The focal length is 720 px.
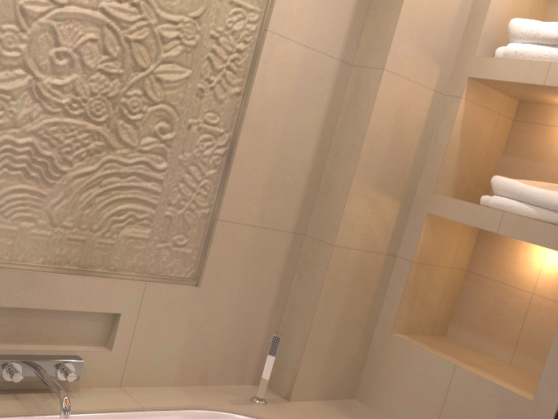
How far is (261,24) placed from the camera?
236 centimetres

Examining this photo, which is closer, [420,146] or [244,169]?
[244,169]

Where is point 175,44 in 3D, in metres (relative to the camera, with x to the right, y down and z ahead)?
(-0.31, -0.50, 2.18)

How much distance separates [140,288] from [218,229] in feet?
1.10

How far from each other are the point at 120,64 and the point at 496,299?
69.2 inches

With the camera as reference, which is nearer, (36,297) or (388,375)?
(36,297)

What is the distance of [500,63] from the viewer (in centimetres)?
264

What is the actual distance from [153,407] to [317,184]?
1.00m

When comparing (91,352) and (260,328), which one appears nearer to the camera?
(91,352)

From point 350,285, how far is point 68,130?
3.97ft

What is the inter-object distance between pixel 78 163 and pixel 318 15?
98cm

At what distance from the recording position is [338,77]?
262 centimetres

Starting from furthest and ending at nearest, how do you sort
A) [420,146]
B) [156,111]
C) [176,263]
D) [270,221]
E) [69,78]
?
[420,146], [270,221], [176,263], [156,111], [69,78]

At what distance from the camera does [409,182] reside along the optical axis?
278cm

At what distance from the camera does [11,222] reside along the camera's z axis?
1965 millimetres

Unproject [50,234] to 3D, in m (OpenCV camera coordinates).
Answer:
(-0.66, 0.07, 2.05)

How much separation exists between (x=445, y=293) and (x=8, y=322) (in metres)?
1.74

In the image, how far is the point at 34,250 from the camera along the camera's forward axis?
2.03 metres

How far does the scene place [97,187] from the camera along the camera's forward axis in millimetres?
2119

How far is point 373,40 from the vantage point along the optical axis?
259 centimetres

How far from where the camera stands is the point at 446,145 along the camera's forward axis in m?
2.75

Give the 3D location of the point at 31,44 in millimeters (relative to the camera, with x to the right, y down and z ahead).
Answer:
(-657, -437, 1893)

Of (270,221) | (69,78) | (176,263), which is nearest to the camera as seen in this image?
(69,78)
